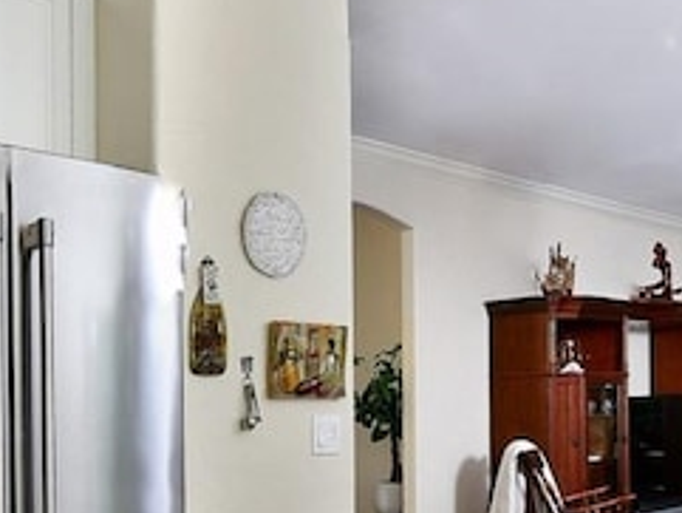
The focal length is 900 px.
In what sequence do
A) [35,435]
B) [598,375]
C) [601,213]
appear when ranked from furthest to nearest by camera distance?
[601,213] > [598,375] > [35,435]

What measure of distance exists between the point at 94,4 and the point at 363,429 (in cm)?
432

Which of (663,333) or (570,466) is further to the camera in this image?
(663,333)

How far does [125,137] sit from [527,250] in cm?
463

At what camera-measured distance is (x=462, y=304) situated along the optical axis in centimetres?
592

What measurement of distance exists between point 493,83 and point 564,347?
2.32 m

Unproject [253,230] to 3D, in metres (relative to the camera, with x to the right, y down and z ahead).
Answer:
(-0.24, -0.06, 2.41)

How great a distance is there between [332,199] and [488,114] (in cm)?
243

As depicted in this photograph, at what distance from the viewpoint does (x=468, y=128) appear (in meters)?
5.15

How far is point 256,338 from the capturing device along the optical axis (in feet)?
7.83

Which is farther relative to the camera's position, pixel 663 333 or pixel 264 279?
pixel 663 333

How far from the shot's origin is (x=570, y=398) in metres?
5.69

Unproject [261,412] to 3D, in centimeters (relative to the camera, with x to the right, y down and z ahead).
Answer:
(-21, 42, 236)

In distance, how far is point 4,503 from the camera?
1.57 m

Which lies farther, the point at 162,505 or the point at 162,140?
the point at 162,140

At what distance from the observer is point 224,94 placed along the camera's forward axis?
2.40 metres

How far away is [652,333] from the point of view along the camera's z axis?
302 inches

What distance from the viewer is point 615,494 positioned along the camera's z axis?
609cm

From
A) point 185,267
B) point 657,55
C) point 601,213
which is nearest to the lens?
point 185,267

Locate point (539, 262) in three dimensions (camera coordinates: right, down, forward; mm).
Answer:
(1328, 68, 6662)

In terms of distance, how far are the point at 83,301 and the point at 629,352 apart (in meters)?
6.25

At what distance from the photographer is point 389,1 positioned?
3.48m

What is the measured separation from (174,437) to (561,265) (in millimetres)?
4491
